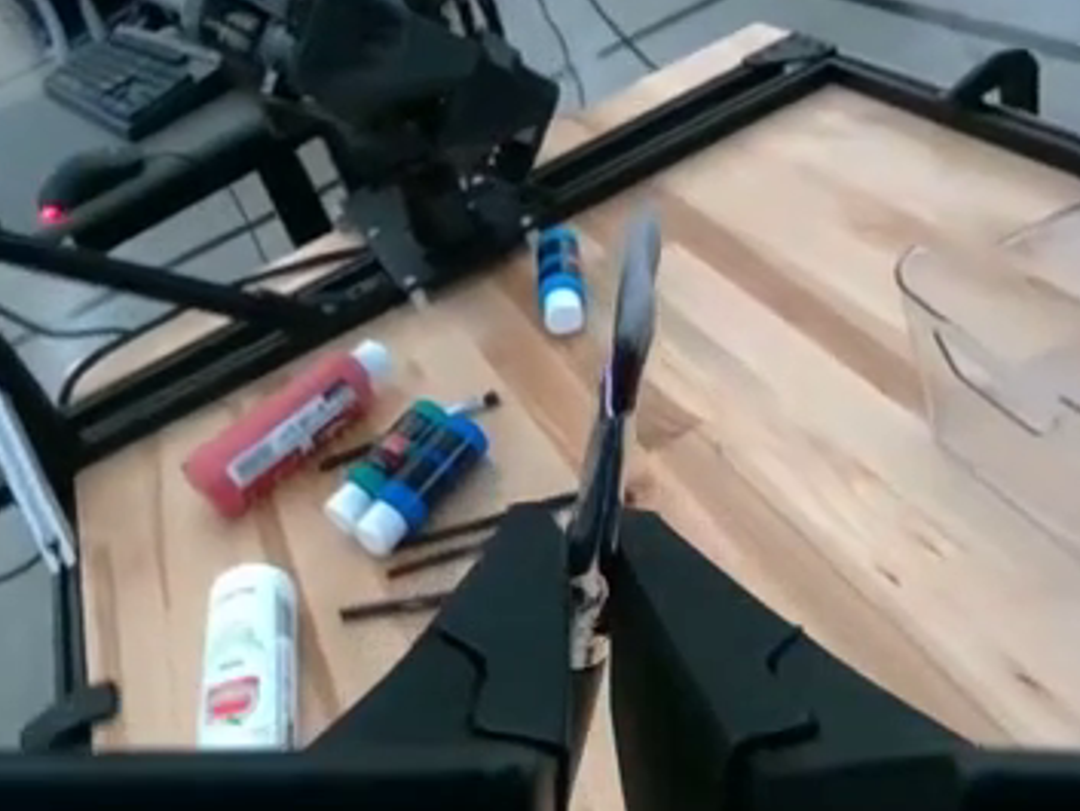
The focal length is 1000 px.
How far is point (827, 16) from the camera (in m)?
2.996
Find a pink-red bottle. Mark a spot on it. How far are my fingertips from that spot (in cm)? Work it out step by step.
Where the fingertips would meet: pixel (585, 551), depth: about 10.9 cm
Pink-red bottle: pixel (240, 463), depth: about 66.2 cm
Ahead = object depth - fingertip depth = 66.2 - 10.9 = 55.3 cm
Right of the fingertips: about -17.6 cm
Down from the fingertips: about 3.6 cm
Distance = sqrt(ahead^2 + right^2 + down^2) = sqrt(55.3^2 + (-17.6)^2 + 3.6^2) = 58.1 cm
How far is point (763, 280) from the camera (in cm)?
69.5
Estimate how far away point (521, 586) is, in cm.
8.4
